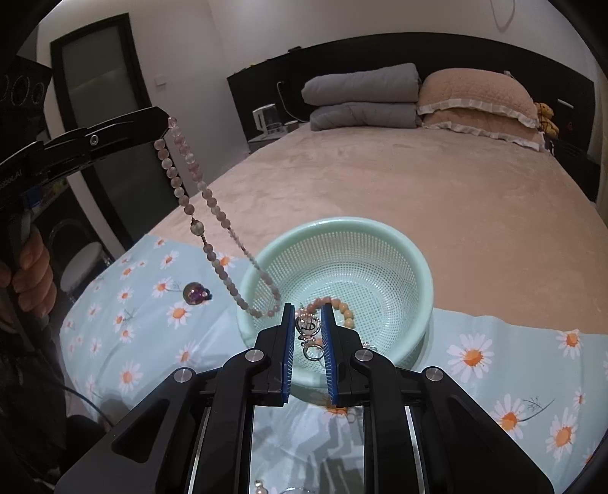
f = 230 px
the purple ladybug-shaped trinket distance from lens ... 369 mm
distance from camera to point (241, 138) ... 2034 mm
point (195, 122) to point (369, 356) straight line ... 2105 mm
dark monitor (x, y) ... Dark monitor not found
